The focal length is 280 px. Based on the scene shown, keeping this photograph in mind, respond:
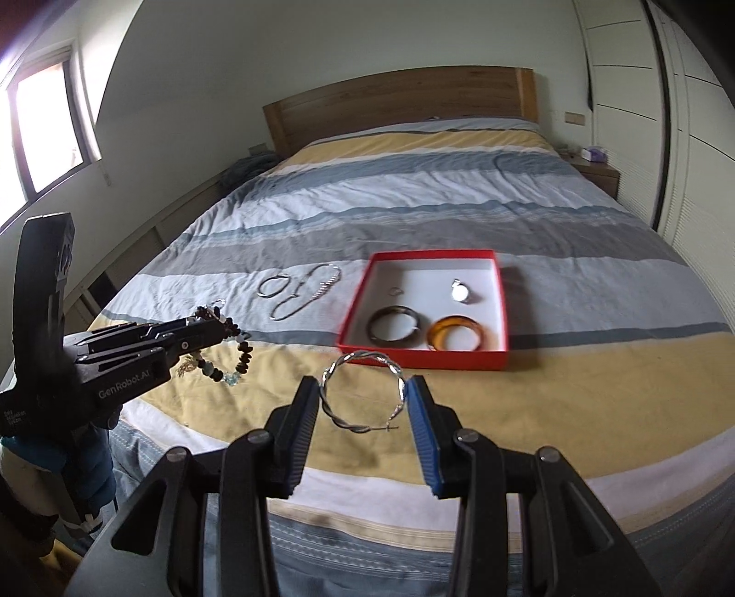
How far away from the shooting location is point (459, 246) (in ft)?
1.645

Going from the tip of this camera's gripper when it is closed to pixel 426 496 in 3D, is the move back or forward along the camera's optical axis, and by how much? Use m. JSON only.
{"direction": "forward", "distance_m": 0.086}

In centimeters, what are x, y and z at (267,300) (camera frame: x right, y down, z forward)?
(-18.0, -1.6, 50.8)

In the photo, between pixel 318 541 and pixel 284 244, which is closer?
pixel 318 541

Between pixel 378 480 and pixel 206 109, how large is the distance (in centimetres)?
246.9

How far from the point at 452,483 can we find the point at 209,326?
0.594ft

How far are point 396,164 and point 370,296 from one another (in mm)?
866

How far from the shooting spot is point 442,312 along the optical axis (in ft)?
1.294

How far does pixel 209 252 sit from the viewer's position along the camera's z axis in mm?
773

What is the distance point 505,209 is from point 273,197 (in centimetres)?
93.3

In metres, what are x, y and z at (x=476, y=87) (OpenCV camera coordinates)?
(0.706, -1.382, 1.253)

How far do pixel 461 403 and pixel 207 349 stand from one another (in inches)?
16.44

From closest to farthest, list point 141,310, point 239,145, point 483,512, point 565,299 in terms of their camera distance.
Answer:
point 483,512 < point 565,299 < point 141,310 < point 239,145

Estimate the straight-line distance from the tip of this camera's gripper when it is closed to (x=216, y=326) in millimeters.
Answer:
124

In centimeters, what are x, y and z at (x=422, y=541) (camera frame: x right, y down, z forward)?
(5.1, 20.1, 17.8)

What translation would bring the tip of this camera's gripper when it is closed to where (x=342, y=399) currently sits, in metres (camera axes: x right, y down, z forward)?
(-0.025, 0.068, 0.182)

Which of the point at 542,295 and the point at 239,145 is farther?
the point at 239,145

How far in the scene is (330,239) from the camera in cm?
63.0

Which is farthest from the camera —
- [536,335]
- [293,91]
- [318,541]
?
[293,91]

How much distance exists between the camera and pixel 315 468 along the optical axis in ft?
0.867

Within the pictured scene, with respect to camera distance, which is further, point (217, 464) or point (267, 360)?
point (267, 360)

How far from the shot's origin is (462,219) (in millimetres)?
588

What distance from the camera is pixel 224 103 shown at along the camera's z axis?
1606 mm

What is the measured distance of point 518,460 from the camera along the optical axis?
0.068 metres

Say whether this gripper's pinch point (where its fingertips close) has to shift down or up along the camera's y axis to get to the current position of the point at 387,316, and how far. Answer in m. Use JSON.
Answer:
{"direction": "up", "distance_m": 0.026}

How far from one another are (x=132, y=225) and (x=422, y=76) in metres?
1.985

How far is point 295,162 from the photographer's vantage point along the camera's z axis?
1.445 m
